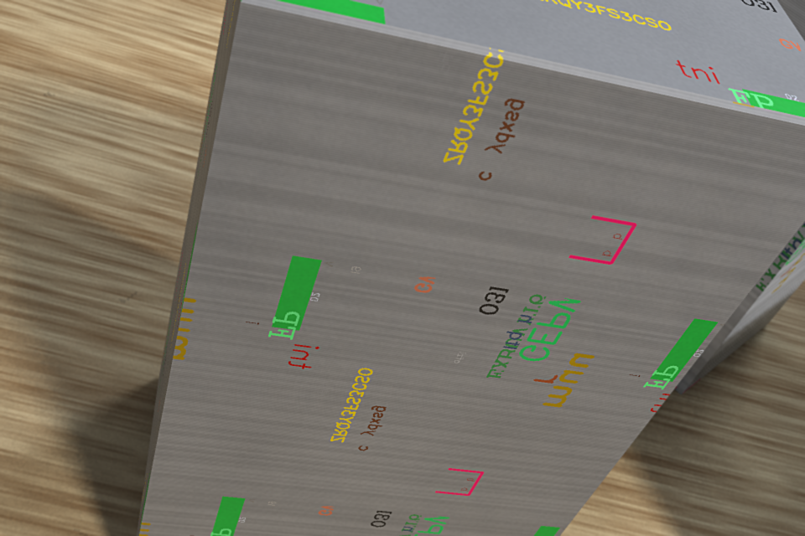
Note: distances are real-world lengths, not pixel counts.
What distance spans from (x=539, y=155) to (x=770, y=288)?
178 mm

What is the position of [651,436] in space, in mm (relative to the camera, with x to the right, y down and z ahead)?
(77, 53, 298)

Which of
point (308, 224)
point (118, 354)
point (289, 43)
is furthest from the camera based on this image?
point (118, 354)

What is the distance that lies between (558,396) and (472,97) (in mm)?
70

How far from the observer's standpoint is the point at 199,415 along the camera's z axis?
0.571 feet

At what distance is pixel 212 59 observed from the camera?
0.373m

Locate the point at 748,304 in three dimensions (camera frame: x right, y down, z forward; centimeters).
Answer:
(10.3, 1.1, 28.5)

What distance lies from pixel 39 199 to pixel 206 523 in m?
0.140

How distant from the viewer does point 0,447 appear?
0.767ft

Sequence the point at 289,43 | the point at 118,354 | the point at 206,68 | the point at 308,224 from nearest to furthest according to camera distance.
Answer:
1. the point at 289,43
2. the point at 308,224
3. the point at 118,354
4. the point at 206,68

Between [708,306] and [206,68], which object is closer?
[708,306]

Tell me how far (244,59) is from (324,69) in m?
0.010

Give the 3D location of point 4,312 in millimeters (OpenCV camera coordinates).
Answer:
(-109, 12, 262)

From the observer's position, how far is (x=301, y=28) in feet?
0.390

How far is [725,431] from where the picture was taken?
309 mm

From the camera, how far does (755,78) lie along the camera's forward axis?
14.0cm

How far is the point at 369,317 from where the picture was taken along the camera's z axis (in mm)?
158

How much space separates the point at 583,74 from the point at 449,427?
8.0cm

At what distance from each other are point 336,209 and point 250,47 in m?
0.030

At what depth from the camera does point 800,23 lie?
0.809 ft

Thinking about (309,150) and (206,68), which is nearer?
(309,150)

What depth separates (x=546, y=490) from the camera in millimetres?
200

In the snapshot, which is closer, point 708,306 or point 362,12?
point 362,12
